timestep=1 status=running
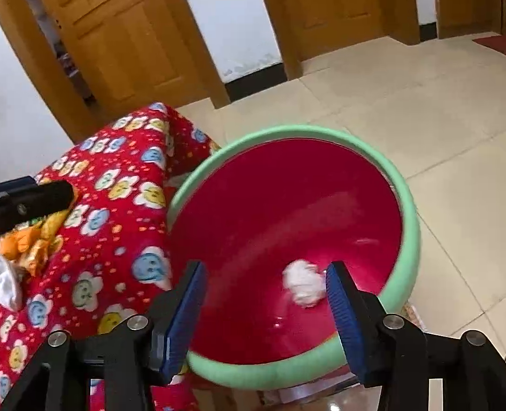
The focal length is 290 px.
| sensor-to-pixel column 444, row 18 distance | 1.30 m |
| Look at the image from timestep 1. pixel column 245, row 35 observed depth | 1.30 m |
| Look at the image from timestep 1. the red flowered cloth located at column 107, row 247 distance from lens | 0.23 m |
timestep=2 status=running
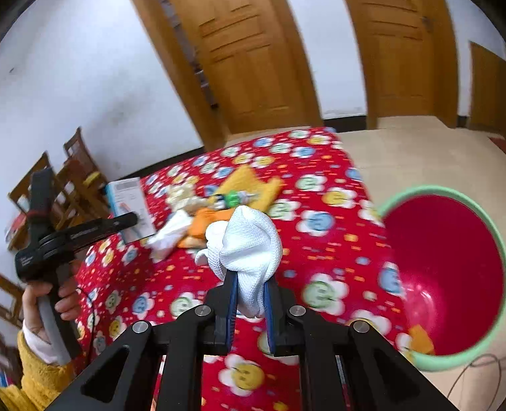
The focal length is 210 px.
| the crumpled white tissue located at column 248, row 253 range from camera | 0.11 m |
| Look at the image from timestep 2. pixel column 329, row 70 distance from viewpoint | 1.08 m |
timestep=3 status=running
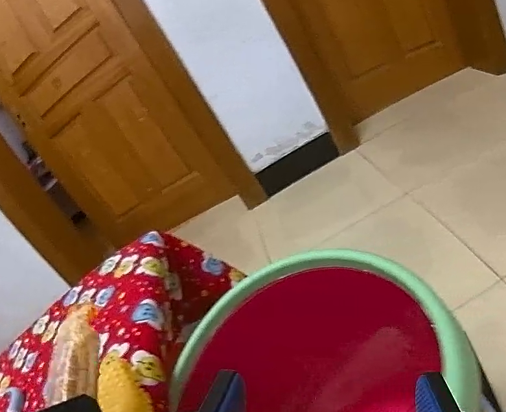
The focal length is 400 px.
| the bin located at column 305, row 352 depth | 0.35 m |
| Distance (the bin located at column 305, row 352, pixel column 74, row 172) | 1.81 m |
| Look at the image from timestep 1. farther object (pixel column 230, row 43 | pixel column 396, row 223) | pixel column 230, row 43 |
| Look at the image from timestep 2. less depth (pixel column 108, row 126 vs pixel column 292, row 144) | pixel column 292, row 144 |
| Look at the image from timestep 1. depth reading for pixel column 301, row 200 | 0.35 m |
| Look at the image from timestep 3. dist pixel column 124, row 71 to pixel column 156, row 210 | 0.69 m |
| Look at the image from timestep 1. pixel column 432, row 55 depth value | 1.30 m |
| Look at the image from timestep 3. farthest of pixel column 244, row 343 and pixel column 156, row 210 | pixel column 156, row 210 |
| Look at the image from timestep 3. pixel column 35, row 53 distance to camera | 1.55 m |
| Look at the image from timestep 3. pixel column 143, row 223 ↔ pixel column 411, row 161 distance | 1.30 m |
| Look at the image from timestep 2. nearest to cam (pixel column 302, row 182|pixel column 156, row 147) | pixel column 302, row 182 |
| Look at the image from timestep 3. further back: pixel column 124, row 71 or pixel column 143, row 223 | pixel column 143, row 223 |
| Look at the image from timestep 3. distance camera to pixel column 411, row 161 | 1.35 m |
